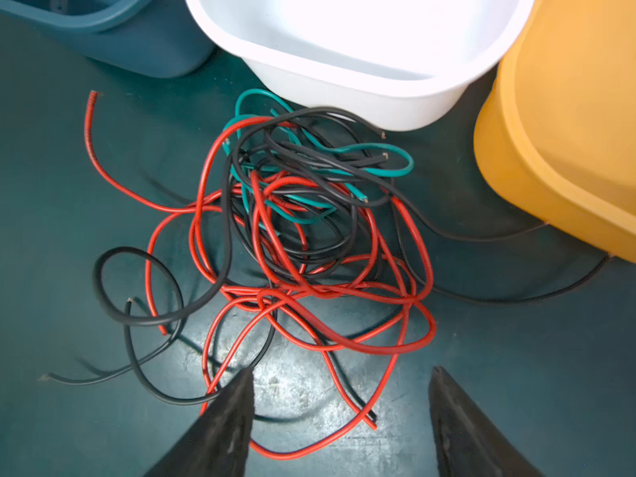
Which side, right or left, should the arm veer to avoid clipping the yellow plastic tub at (592, 134)? Left
Between the yellow plastic tub at (592, 134) and the image centre, which has the larger pixel x-coordinate, the object or the centre? The object
